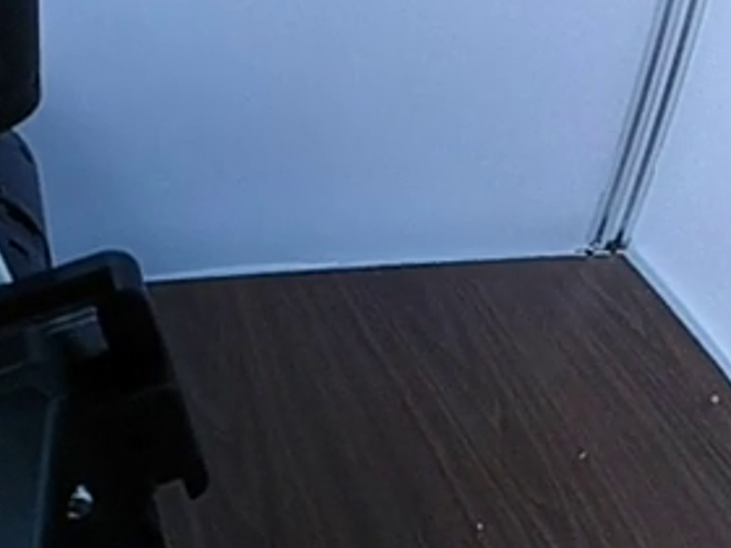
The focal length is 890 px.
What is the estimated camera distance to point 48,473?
0.413 ft

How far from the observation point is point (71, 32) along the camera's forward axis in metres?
0.604

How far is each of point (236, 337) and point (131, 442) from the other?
0.475m

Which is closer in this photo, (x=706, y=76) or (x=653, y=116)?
(x=706, y=76)

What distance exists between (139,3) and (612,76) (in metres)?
0.443

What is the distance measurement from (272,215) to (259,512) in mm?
318

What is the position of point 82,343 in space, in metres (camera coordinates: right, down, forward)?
(-0.051, 0.012, 0.152)

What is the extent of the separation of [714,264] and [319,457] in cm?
43.0

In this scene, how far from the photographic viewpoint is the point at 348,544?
19.86 inches

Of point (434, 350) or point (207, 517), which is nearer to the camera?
point (207, 517)

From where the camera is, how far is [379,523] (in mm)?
521

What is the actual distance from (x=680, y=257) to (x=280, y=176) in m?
0.386

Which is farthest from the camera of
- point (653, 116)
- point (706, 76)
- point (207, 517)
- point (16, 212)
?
point (653, 116)

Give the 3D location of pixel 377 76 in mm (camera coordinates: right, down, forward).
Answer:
(12, -162, 724)

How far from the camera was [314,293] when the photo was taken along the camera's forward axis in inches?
27.60

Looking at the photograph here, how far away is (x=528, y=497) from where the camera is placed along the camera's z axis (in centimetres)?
56.1

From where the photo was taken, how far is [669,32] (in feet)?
2.572

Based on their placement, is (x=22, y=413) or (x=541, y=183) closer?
(x=22, y=413)

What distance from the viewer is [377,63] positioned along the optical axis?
716 mm

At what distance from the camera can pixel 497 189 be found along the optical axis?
840 mm

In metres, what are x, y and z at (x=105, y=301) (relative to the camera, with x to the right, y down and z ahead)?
(-0.047, 0.005, 0.155)

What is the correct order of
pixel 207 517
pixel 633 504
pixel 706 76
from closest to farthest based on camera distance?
pixel 207 517 < pixel 633 504 < pixel 706 76

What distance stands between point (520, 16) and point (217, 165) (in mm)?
290
